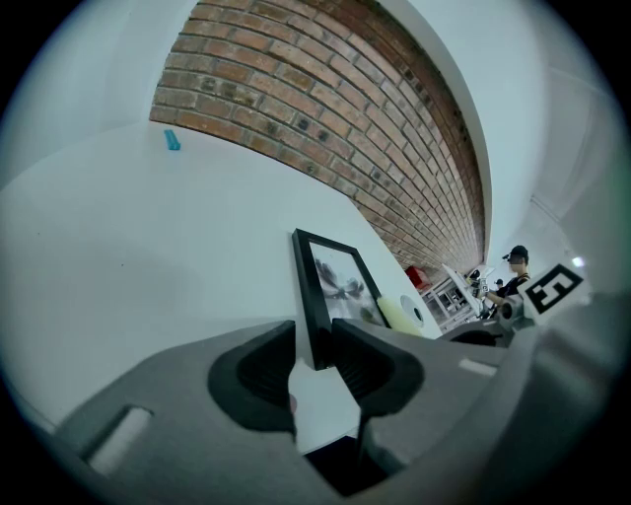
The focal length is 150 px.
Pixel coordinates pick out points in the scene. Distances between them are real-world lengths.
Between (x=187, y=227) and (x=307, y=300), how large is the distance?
131 mm

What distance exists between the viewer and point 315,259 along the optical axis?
17.0cm

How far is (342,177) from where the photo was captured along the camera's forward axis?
0.560 m

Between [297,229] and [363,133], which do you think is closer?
[297,229]

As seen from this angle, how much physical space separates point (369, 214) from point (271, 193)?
0.606m

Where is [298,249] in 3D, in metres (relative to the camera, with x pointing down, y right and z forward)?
(-0.001, -0.019, 0.167)

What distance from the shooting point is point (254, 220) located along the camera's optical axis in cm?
17.4

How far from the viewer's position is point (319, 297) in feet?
0.430

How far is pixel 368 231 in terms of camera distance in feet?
1.323

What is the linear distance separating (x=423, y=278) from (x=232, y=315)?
1.635m

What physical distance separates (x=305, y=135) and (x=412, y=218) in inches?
31.25

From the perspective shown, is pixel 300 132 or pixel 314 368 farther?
pixel 300 132

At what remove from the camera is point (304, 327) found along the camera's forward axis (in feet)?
0.367

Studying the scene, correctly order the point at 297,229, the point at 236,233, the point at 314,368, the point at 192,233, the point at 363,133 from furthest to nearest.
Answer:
the point at 363,133 → the point at 297,229 → the point at 236,233 → the point at 192,233 → the point at 314,368

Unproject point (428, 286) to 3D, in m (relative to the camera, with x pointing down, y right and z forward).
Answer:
(0.388, 1.191, 1.316)

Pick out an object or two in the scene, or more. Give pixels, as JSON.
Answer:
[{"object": "wall", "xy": [325, 108]}]

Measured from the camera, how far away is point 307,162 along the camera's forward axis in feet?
1.608

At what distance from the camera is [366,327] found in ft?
0.257
